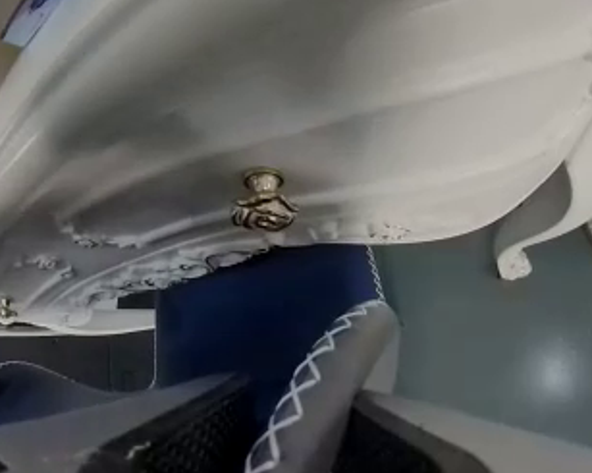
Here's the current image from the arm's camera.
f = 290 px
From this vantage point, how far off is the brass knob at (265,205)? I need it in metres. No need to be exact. Roughly 0.13 metres.
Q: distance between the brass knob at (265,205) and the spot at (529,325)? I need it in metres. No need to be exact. Looks like 0.75 metres.
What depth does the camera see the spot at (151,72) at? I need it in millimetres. Approximately 70 millimetres.
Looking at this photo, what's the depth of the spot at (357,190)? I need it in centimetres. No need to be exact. It's about 14 centimetres away.
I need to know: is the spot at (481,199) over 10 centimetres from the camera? yes
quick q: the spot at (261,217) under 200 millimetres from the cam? yes
